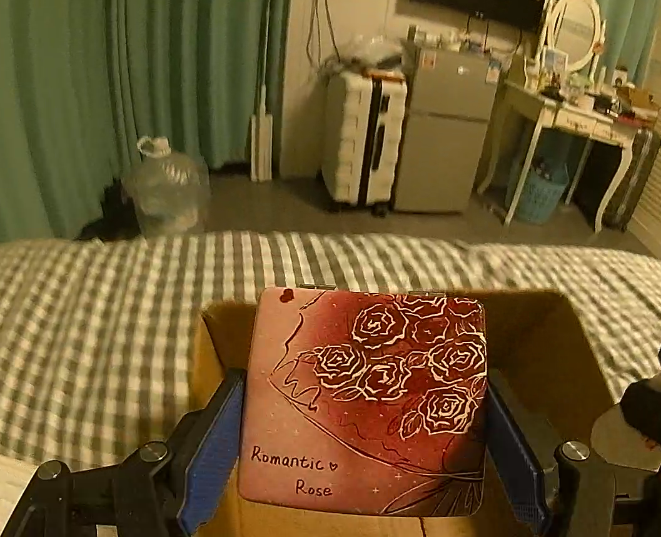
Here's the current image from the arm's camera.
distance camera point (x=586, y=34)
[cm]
149.4 centimeters

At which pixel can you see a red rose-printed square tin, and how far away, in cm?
(x=366, y=402), 10.1 centimeters

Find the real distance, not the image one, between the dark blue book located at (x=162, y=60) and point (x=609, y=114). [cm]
not found

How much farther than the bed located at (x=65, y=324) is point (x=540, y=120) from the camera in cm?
120.5 centimeters

